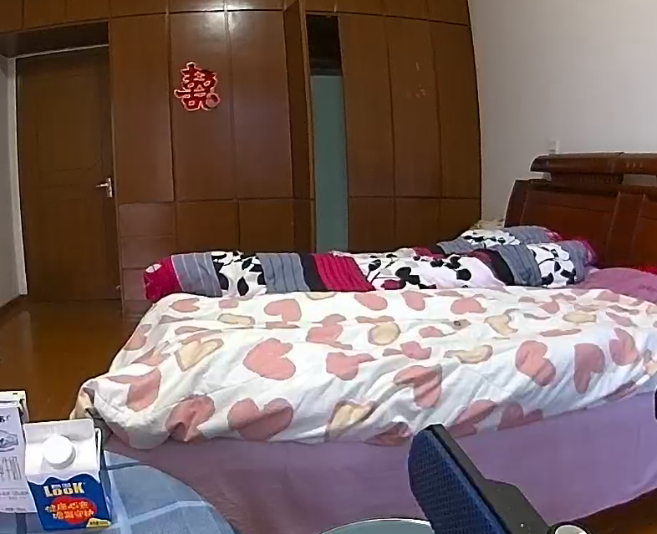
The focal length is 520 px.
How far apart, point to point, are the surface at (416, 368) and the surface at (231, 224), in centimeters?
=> 265.0 cm
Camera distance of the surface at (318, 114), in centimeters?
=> 356.3 cm
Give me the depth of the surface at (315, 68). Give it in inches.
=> 139.3 in
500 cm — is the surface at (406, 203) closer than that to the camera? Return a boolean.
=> true
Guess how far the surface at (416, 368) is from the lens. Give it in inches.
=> 39.5 in
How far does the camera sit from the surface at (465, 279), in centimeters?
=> 188.8 cm
